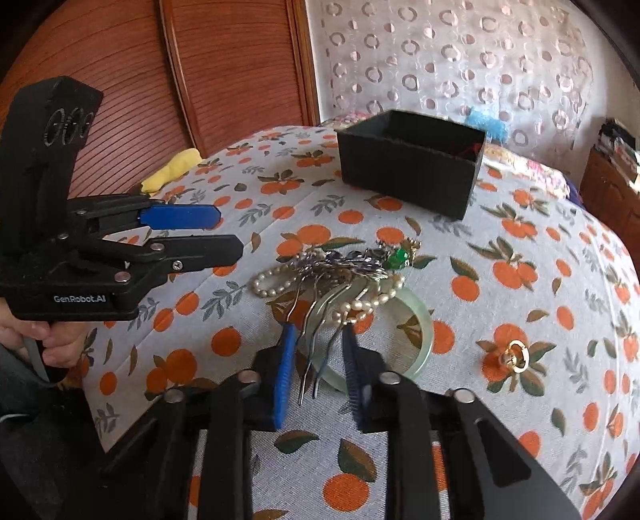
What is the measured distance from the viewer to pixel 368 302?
0.457ft

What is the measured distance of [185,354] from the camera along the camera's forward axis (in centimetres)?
13.5

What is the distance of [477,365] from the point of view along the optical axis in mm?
108

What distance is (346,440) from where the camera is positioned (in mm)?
96

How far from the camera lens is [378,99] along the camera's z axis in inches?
66.55

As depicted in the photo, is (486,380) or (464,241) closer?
(486,380)

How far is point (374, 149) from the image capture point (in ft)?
0.621

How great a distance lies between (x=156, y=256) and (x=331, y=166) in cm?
23.0

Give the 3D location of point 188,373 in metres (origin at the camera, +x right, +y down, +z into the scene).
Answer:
(-0.080, 0.064, 0.126)

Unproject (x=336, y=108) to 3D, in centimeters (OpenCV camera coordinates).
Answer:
(16.6, -150.5, 193.8)

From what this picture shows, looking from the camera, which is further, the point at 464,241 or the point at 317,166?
the point at 317,166

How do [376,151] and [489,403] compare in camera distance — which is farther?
[376,151]

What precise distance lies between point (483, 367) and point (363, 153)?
0.623 feet

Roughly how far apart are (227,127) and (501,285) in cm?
106.0

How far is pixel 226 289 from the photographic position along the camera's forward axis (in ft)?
0.549

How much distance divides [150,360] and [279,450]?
0.352 ft

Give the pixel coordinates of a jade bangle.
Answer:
[424,332]

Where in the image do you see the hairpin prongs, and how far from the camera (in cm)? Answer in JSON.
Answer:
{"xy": [307, 371], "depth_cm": 12.3}

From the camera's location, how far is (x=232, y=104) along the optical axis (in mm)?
814
